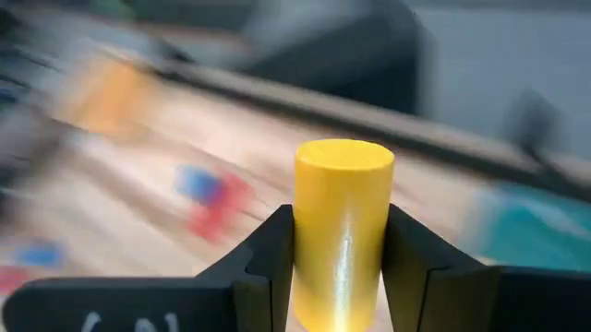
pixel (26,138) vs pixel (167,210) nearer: Pixel (167,210)
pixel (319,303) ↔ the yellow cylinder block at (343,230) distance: 2.8 centimeters
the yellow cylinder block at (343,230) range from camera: 8.4 centimeters
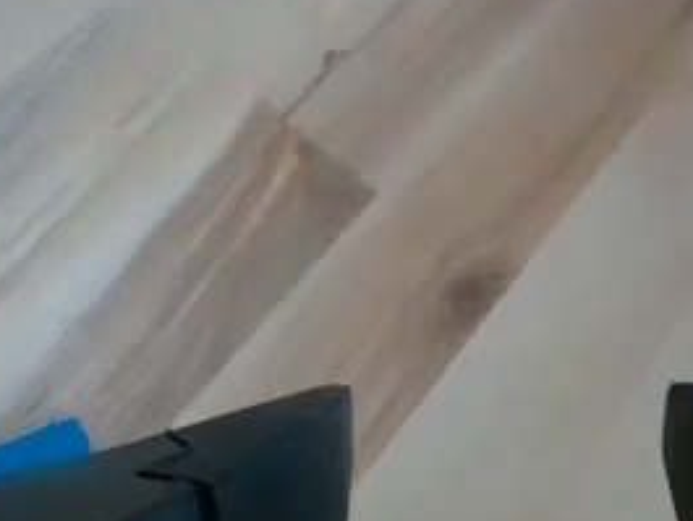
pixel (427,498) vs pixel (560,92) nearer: Pixel (427,498)
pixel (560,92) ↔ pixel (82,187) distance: 13.7 centimeters
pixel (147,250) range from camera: 21.7 centimeters
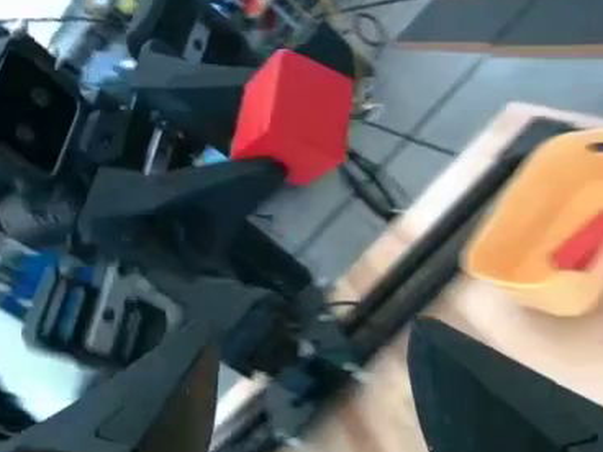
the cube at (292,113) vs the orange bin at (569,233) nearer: The cube
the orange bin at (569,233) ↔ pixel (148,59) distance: 40.5 centimeters
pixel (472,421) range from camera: 7.9 centimeters
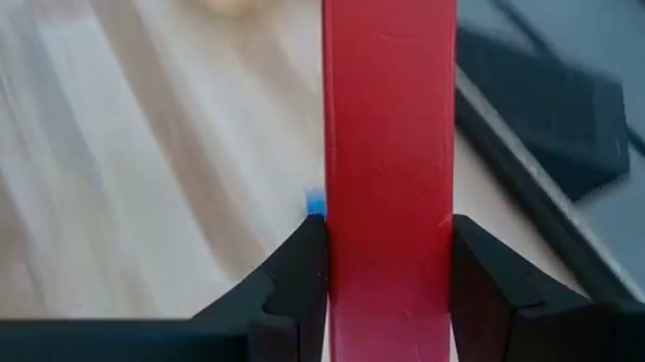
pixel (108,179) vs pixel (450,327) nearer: Pixel (450,327)
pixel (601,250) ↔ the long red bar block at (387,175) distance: 30.2 centimeters
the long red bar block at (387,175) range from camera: 9.7 centimeters
